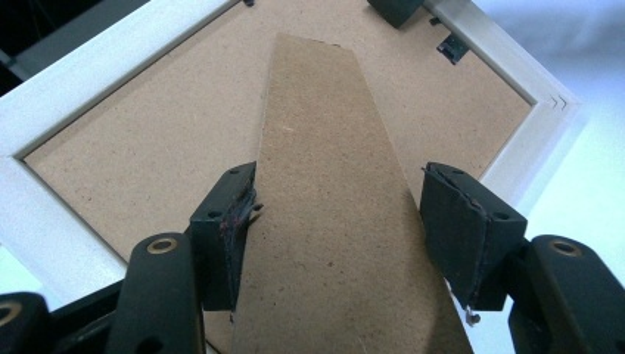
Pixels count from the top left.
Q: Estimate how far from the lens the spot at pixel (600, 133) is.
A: 19.0 centimetres.
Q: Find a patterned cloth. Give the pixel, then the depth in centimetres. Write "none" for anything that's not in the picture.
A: none
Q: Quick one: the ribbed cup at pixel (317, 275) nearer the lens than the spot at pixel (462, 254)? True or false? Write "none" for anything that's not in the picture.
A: none
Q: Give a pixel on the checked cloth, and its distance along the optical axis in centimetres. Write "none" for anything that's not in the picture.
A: none
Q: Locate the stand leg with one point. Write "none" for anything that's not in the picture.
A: (332, 148)
